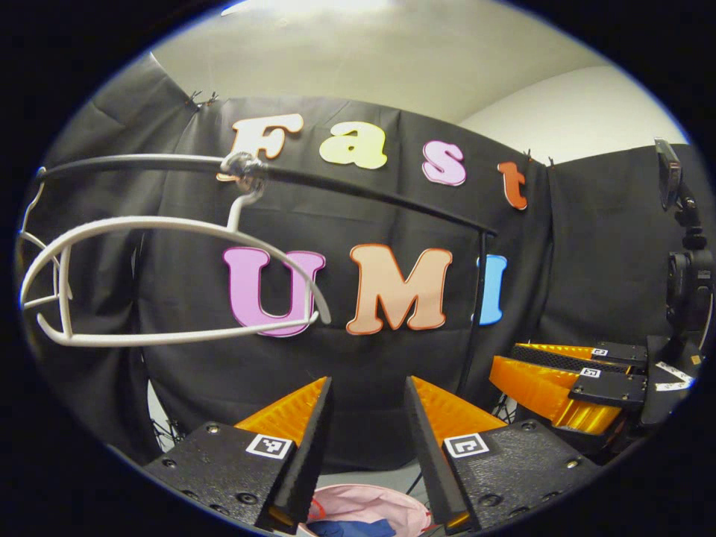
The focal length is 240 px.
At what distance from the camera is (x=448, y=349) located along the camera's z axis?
0.694 meters

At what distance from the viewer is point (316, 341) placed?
60.7 cm

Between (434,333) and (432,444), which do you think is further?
(434,333)

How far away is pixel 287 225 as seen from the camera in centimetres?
57.3

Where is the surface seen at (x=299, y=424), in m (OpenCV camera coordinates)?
(-0.026, 0.074, 0.079)

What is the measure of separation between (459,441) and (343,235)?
0.584 meters

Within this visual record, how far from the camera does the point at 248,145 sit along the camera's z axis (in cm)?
54.9

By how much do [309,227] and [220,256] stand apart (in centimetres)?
25.1

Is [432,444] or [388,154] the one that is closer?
[432,444]

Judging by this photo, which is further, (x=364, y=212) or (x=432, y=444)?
(x=364, y=212)

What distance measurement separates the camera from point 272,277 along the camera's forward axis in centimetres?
58.6

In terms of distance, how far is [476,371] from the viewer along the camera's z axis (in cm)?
69.3

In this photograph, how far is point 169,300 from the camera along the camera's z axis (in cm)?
49.4

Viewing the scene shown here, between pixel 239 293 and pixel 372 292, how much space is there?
344 millimetres

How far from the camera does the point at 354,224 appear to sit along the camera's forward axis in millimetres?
617

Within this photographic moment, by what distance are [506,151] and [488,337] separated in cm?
84.8

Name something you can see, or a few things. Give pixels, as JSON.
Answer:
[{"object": "black rail", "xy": [377, 195]}, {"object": "pink hamper", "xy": [377, 501]}, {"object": "stand", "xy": [687, 276]}, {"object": "bare white hanger", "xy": [154, 220]}]

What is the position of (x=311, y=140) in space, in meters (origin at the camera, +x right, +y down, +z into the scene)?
(-0.140, -0.424, 0.596)
